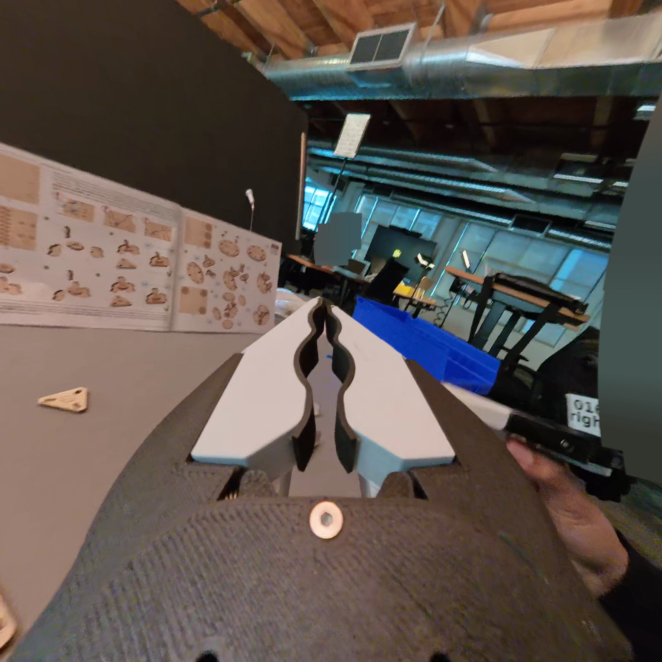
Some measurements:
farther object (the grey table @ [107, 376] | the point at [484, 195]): the point at [484, 195]
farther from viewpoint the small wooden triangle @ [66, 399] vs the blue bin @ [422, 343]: the blue bin
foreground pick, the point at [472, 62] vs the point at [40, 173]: the point at [40, 173]
